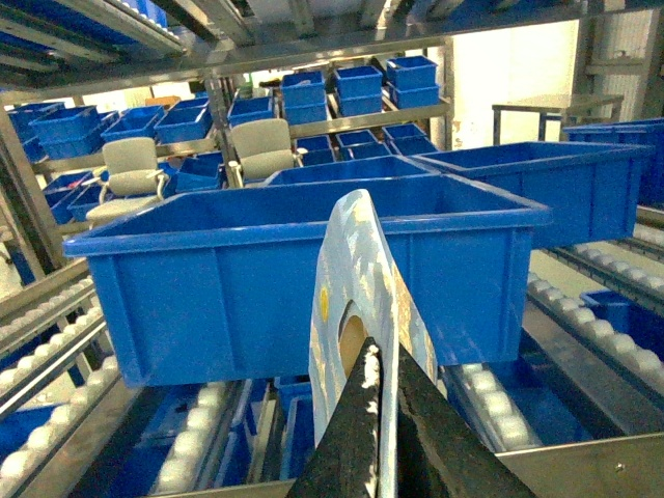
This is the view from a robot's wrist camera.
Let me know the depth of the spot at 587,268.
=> 73.7 cm
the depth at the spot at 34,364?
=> 64.1 cm
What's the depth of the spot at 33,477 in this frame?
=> 40.1 cm
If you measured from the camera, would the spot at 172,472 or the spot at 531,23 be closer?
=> the spot at 172,472
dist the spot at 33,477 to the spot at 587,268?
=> 82.9 cm
